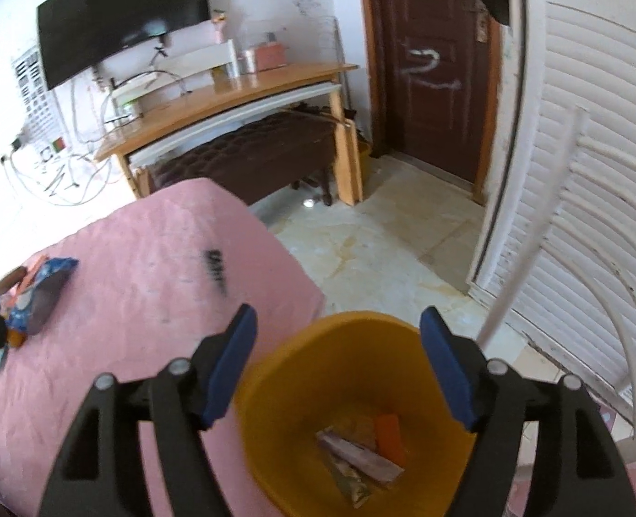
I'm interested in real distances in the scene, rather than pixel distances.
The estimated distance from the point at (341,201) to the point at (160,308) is 146.3 centimetres.
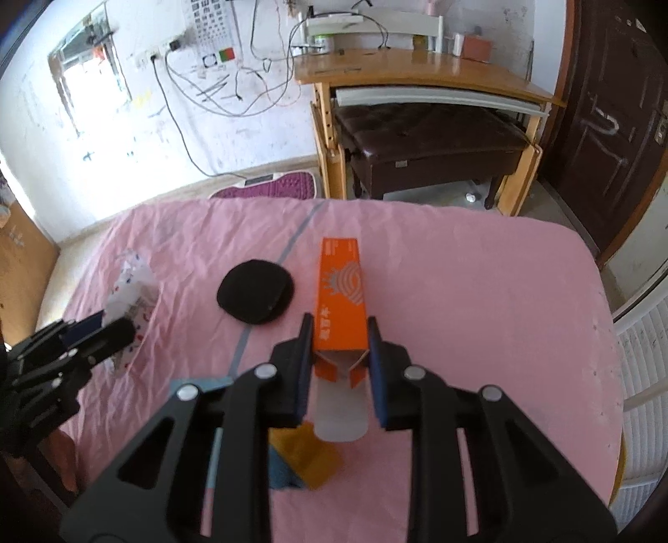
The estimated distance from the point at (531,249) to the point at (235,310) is 24.4 centimetres.
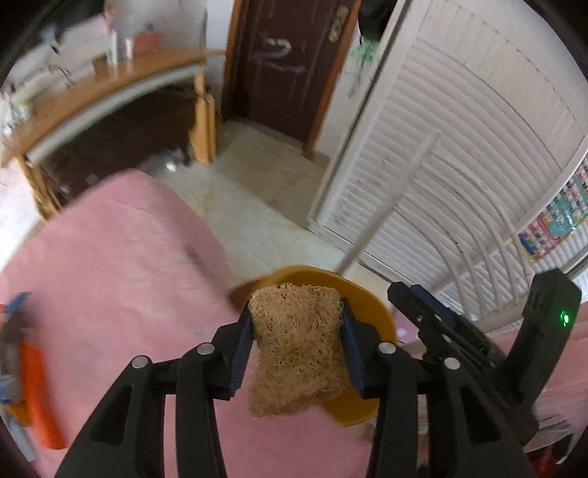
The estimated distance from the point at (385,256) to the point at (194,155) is 134.9 centimetres.
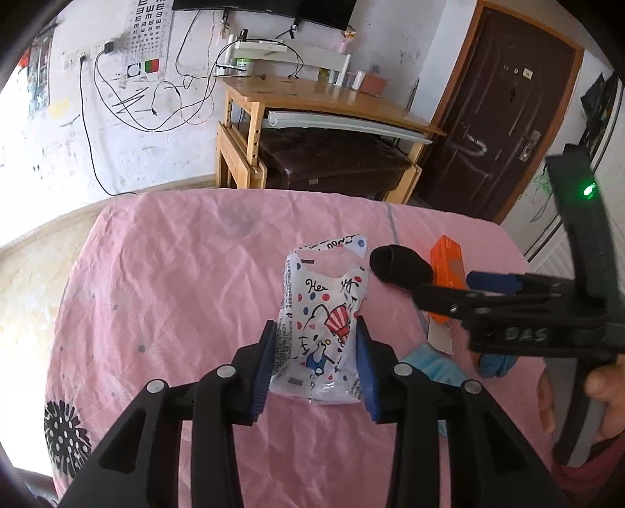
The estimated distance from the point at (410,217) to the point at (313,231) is 12.8 centimetres.
